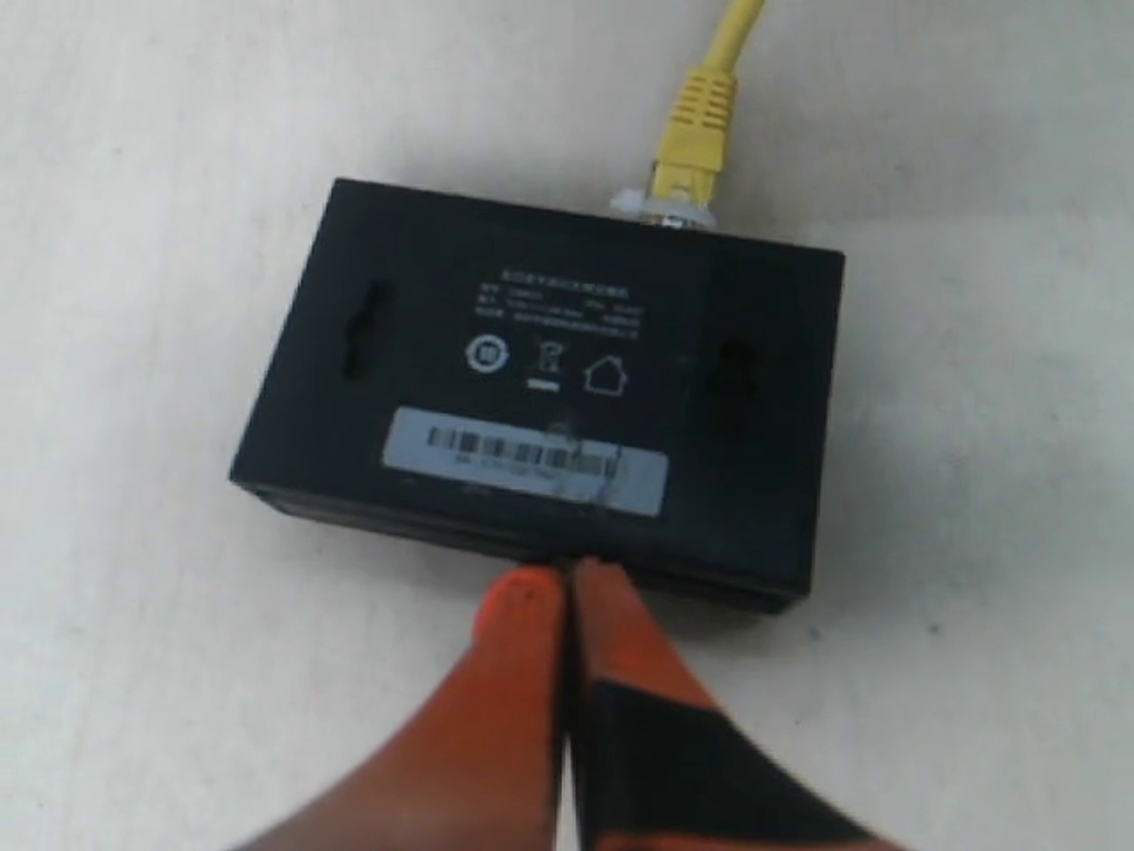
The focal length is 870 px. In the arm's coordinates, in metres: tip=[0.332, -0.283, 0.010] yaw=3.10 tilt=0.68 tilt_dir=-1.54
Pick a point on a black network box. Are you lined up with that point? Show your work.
Black network box: at (551, 380)
Where the gripper would land, going straight down: (581, 627)
Gap right in the picture ~ -0.003 m
Gap up in the picture ~ 0.033 m
Picture right, in the arm's axes = (cos(yaw), sin(yaw)) = (cos(3.10), sin(3.10)) = (-0.999, 0.042)
Picture up, in the arm's axes = (-sin(yaw), cos(yaw)) = (-0.042, -0.999)
Move = gap right * picture right + gap up * picture up = -0.003 * (-0.999, 0.042) + 0.033 * (-0.042, -0.999) = (0.002, -0.033) m
Goal = tip + move = (0.332, -0.283) + (0.002, -0.033) = (0.334, -0.316) m
Length of the move = sqrt(0.002**2 + (-0.033)**2) = 0.033 m
Lined up (within 0.02 m)? 0.033 >= 0.02, so no
